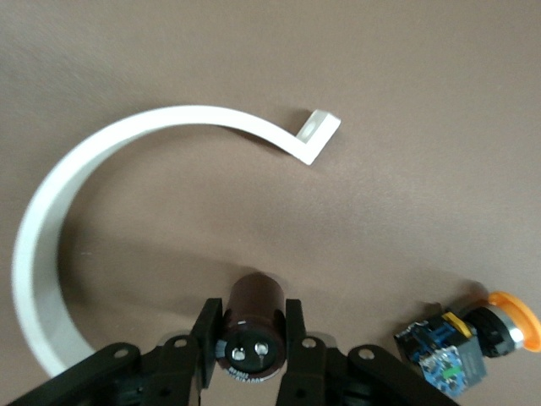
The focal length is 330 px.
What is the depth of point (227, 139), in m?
0.17
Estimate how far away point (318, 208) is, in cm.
18.2
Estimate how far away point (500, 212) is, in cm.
20.7
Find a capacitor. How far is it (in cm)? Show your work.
Position in the image: (250, 346)
Endpoints: (223, 327), (284, 327)
Apparent span = 284 − 223 = 61 px
Real span ≈ 2.5 cm
Distance from the camera = focal length × real span / apparent span = 330 × 2.5 / 61 = 13.5 cm
